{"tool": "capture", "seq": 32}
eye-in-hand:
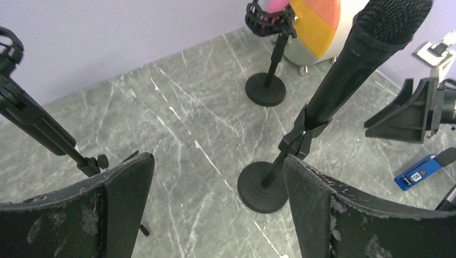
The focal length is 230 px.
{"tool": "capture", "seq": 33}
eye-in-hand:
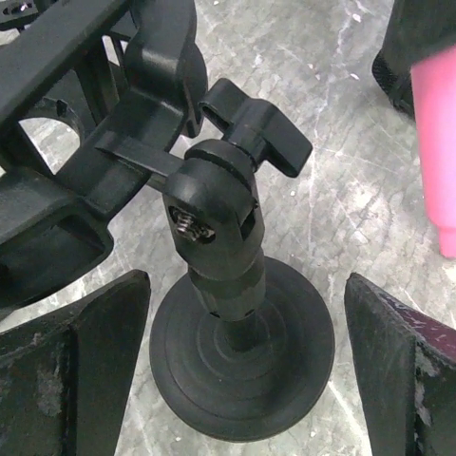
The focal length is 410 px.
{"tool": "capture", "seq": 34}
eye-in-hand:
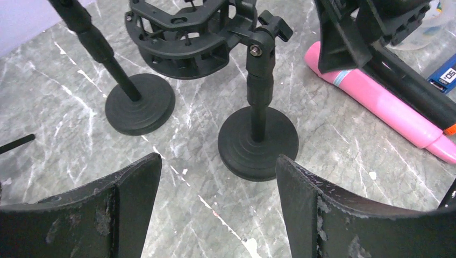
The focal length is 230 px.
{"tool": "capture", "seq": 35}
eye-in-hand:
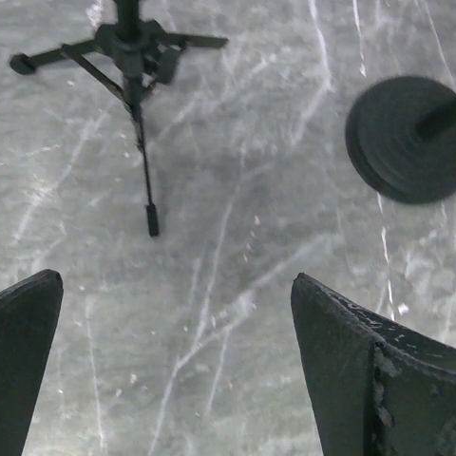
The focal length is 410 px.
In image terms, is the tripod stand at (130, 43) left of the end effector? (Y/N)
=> Y
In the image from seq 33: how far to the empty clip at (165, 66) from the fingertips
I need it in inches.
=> 3.2
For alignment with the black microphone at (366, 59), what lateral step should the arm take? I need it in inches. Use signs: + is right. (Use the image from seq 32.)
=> 5.2
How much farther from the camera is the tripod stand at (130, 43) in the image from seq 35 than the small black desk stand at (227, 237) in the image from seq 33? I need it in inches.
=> 5.6
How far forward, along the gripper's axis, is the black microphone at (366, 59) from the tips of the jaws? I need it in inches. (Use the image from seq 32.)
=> 4.1
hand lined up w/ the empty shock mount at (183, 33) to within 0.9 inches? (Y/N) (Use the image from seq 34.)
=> N
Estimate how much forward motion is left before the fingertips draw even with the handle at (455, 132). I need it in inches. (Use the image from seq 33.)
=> 3.4
